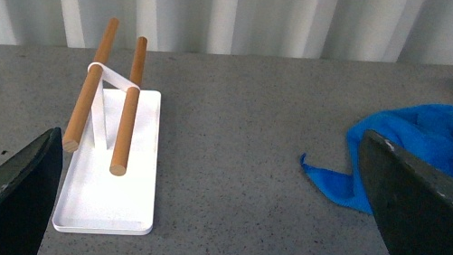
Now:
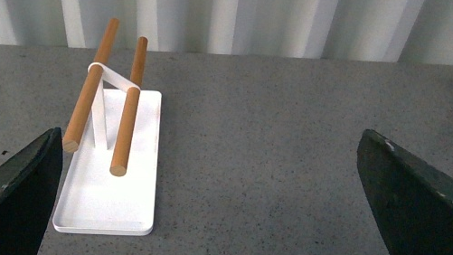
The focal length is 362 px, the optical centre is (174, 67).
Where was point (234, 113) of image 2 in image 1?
[233, 113]
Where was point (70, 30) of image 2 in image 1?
[70, 30]
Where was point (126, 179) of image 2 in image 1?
[125, 178]
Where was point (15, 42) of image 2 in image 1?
[15, 42]
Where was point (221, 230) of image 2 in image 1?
[221, 229]
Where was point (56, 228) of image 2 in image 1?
[56, 227]
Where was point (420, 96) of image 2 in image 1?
[419, 96]
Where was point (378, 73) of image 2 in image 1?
[377, 73]
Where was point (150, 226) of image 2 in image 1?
[150, 226]
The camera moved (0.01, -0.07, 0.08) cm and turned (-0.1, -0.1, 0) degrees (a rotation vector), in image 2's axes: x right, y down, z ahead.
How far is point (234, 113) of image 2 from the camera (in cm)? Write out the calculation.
Same point in image 1: (233, 113)
Lens distortion: small
Corrected for the turn = (233, 113) rotated by (0.1, 0.1, 0) degrees = (234, 112)
Parallax in y = 112 - 113 = -1 px, too small to triangulate
Estimated depth ≈ 56.6 cm
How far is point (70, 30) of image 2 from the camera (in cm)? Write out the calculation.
Same point in image 1: (70, 30)
Lens distortion: small
Corrected for the turn = (70, 30) rotated by (0.1, 0.1, 0) degrees = (71, 29)
Parallax in x = 71 - 70 = 1 px, too small to triangulate
Estimated depth ≈ 69.4 cm
